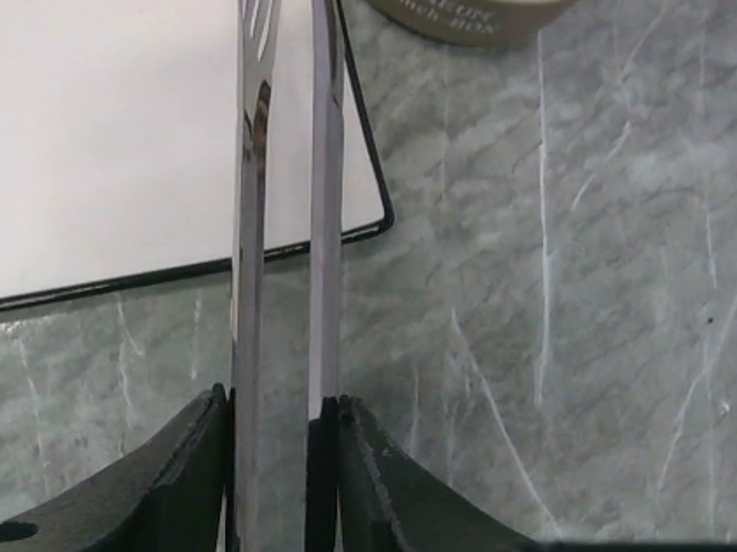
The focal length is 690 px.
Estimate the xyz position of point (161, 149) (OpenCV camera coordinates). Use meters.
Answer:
(-0.066, -0.040, 0.215)

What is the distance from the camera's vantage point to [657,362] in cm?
27.7

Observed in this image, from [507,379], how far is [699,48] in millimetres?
165

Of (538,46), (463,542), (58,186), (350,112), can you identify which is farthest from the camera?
(538,46)

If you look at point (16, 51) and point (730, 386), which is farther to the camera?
point (730, 386)

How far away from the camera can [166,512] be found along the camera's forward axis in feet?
0.263

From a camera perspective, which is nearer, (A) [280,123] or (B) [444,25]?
(A) [280,123]

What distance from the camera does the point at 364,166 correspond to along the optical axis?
0.223 m

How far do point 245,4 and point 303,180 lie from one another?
0.060m

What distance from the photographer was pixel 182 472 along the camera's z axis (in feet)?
0.304

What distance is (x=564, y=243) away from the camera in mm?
271

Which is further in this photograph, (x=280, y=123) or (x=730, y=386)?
(x=730, y=386)

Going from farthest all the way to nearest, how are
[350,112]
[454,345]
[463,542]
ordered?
[454,345], [350,112], [463,542]

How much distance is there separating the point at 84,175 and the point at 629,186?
205mm

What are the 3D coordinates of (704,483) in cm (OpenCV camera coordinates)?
(13.3, 8.2, 27.6)

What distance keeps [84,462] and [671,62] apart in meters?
0.275

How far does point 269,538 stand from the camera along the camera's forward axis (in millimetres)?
222

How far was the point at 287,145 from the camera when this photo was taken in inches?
8.80

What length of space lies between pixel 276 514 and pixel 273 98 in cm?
13.8

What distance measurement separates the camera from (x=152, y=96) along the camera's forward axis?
21.8 centimetres

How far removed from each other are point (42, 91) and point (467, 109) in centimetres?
14.9

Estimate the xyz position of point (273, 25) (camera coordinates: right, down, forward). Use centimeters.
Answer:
(-3.2, -8.2, 22.9)

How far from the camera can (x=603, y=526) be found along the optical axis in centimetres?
26.0
